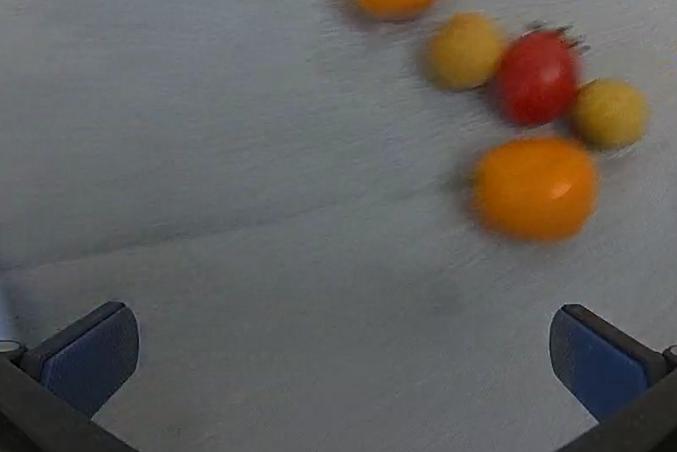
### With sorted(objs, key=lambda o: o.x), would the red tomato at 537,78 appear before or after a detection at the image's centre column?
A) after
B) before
A

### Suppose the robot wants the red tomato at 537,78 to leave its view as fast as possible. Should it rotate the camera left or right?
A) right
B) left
B

